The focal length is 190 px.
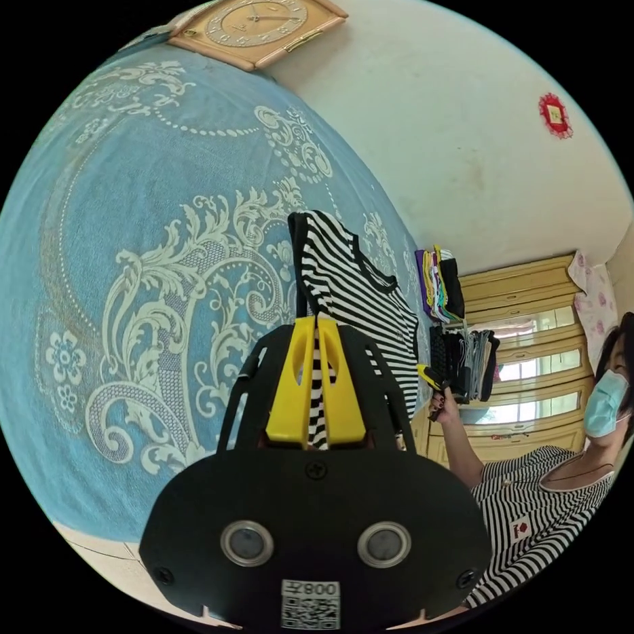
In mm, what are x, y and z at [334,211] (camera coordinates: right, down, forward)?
(32, -195, 321)

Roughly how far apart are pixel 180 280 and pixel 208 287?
0.024 m

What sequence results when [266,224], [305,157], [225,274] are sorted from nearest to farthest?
[225,274] < [266,224] < [305,157]

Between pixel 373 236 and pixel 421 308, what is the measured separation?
481mm

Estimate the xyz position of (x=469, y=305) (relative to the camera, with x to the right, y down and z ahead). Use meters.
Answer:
(1.183, -0.099, 1.197)

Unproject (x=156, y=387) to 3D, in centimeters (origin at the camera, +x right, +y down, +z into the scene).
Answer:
(-11.0, 4.7, 9.6)

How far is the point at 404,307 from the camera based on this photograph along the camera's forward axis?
0.509 m

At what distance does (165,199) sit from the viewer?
0.374ft

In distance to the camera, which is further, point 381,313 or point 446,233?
point 446,233

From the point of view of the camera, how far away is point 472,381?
2.142 ft

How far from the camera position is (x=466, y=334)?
733mm

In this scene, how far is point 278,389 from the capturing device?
0.075m

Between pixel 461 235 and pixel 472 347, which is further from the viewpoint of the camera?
pixel 461 235

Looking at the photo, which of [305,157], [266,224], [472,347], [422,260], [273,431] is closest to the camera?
[273,431]

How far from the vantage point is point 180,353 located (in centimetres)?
11.6

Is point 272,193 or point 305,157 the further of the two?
point 305,157

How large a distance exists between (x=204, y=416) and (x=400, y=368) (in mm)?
418

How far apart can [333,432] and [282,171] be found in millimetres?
313

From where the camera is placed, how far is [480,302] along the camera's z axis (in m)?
1.137

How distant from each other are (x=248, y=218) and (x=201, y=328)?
0.124 metres

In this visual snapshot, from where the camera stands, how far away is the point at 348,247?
31.2 centimetres

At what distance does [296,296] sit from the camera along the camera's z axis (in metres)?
0.207

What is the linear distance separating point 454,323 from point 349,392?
45.25 inches
